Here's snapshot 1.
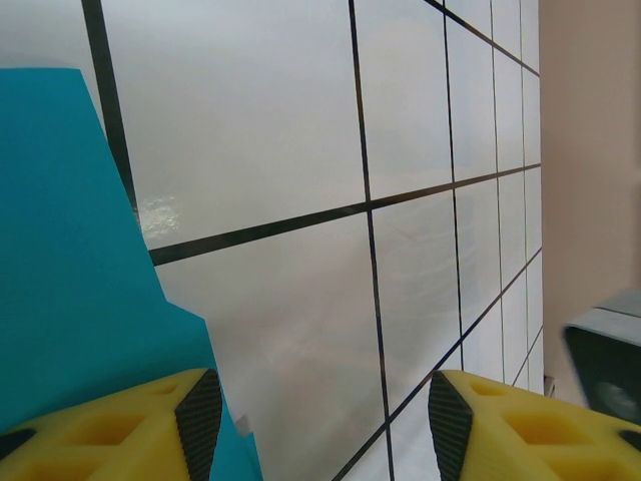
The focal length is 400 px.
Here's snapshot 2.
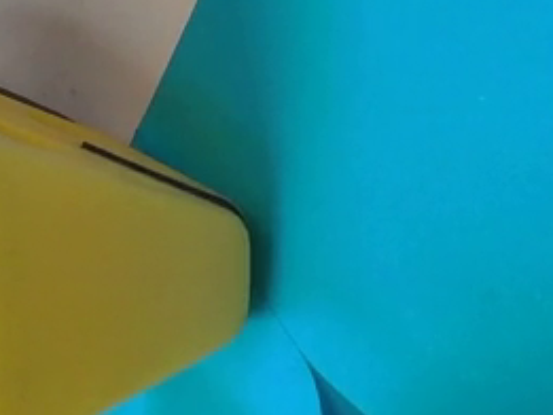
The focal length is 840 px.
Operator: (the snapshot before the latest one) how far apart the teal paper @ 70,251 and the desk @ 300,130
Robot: 8 centimetres
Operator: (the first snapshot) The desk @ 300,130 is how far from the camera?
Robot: 13 centimetres
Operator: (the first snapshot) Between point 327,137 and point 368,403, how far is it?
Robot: 11 centimetres
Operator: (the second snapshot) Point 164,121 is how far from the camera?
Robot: 12 centimetres
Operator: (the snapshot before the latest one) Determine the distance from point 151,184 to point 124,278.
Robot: 2 centimetres
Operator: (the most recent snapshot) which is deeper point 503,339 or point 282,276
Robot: point 282,276
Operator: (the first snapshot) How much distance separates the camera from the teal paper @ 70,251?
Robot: 8 centimetres
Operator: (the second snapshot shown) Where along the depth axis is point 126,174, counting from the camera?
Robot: 9 centimetres
